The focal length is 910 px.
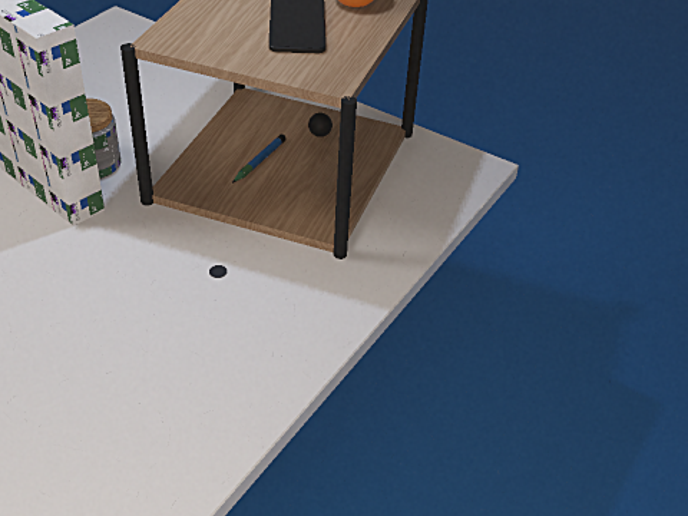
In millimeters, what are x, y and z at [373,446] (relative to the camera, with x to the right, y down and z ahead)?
(61, 389, 1883)

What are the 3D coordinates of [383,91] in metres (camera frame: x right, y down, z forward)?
(0.126, -0.531, 2.906)

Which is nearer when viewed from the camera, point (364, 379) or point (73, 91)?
point (73, 91)

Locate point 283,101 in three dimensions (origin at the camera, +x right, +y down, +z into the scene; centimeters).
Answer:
(-10.6, -27.3, 159.3)

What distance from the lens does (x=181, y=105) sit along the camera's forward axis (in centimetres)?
159.4

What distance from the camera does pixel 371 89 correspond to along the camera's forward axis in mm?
2909

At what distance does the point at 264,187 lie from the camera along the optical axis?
141.1 cm

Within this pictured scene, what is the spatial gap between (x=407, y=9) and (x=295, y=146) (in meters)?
0.295

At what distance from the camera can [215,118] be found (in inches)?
60.77

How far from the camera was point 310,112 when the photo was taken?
1.571m

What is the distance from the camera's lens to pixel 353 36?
1.272 metres

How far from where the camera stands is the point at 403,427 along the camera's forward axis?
6.306 feet

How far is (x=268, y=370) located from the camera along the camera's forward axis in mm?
1157

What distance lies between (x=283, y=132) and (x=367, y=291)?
0.382 m

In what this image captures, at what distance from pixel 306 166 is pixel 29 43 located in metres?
0.463

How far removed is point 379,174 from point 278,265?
0.835 ft

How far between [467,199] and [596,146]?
143.6 cm

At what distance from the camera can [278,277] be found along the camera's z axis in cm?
128.4

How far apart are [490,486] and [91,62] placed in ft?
3.679
